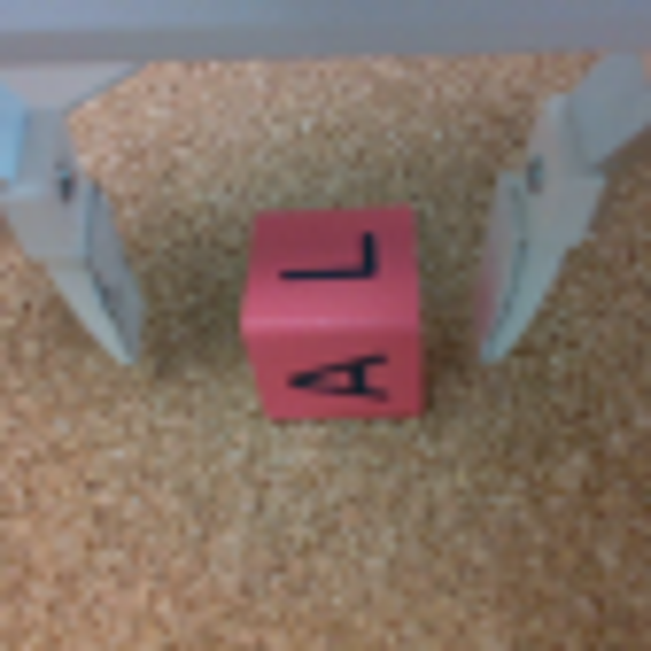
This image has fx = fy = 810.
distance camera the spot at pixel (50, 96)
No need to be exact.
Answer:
10 in, roughly.
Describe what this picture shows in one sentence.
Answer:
A cube with black letters on it sits on a speckled surface between the two open fingers of a gripper.
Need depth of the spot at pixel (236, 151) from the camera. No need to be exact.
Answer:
Maybe 10 in.
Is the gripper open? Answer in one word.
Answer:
Yes
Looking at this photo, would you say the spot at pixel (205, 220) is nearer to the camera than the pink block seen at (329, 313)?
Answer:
no
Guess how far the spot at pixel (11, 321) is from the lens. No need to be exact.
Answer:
It's about 8 in away.
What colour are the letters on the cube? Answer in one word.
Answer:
Black
